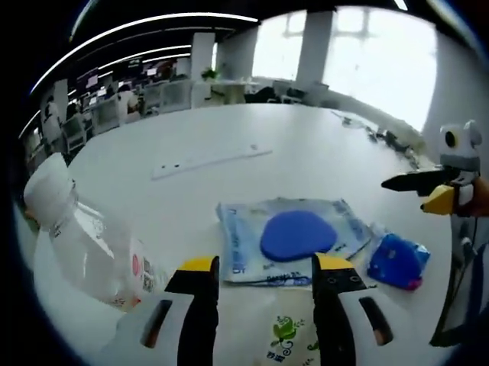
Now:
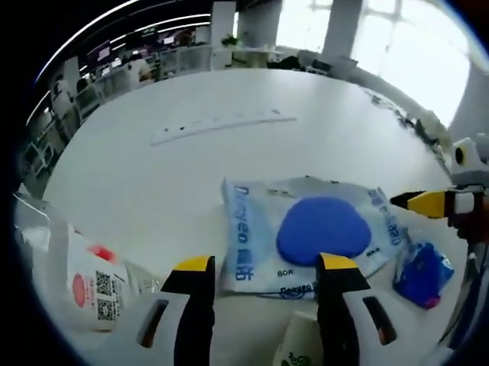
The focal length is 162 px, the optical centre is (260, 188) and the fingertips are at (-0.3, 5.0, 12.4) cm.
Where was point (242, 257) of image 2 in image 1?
[236, 257]
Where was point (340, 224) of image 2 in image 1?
[308, 229]
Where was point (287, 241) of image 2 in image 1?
[268, 245]
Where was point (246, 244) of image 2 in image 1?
[238, 248]
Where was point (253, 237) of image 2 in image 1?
[242, 243]
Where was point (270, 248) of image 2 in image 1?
[255, 250]
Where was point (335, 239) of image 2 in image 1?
[306, 241]
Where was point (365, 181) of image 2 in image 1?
[331, 195]
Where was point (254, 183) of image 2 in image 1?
[239, 206]
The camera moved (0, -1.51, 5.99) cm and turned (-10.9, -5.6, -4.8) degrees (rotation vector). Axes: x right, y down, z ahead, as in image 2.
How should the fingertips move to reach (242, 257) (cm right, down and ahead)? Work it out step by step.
In image 1: (236, 257)
Lens distortion: small
Without the rotation = (236, 257) rotated by (10.9, 5.6, 4.8) degrees = (249, 221)
Parallax in y = 221 − 257 = -36 px
Pixels from centre = 221 − 188 = 33 px
Depth = (focal length × move down − pixels from centre × move ahead) ÷ parallax = (162 × (-1.51) − 33 × 5.99) ÷ (-36) = (-244.62 − 197.67) ÷ (-36) = -442.29 ÷ (-36) = 12.3 cm
Right of the camera ≈ -1.5 cm
Down from the camera ≈ 5.7 cm
From the fingertips = (right, down, depth) − fingertips = (-1.5, 5.7, 12.3) − (-0.3, 5.0, 12.4) = (-1.2, 0.7, -0.1) cm
Between the fingers? yes
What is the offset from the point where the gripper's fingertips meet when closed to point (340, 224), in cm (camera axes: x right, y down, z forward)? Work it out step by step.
In image 1: (308, 229)
Lens distortion: small
Without the rotation = (308, 229) rotated by (10.9, 5.6, 4.8) degrees = (322, 203)
Parallax in y = 203 − 224 = -21 px
Pixels from centre = 203 − 188 = 15 px
Depth = (focal length × move down − pixels from centre × move ahead) ÷ parallax = (162 × (-1.51) − 15 × 5.99) ÷ (-21) = (-244.62 − 89.85) ÷ (-21) = -334.47 ÷ (-21) = 15.9 cm
Right of the camera ≈ 8.7 cm
Down from the camera ≈ 4.0 cm
From the fingertips = (right, down, depth) − fingertips = (8.7, 4.0, 15.9) − (-0.3, 5.0, 12.4) = (9.0, -1.0, 3.5) cm
Between the fingers? no
